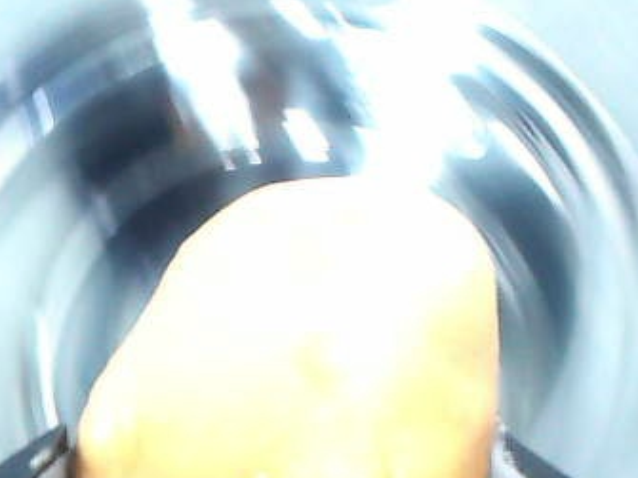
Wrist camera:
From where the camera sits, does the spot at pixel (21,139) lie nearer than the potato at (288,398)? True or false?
False
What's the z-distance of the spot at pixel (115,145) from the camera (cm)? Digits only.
34.0
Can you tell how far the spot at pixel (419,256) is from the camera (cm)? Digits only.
11.8
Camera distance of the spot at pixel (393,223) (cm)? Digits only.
12.1
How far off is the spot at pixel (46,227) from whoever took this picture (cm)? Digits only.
32.8
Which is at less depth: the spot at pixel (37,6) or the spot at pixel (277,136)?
spot at pixel (277,136)
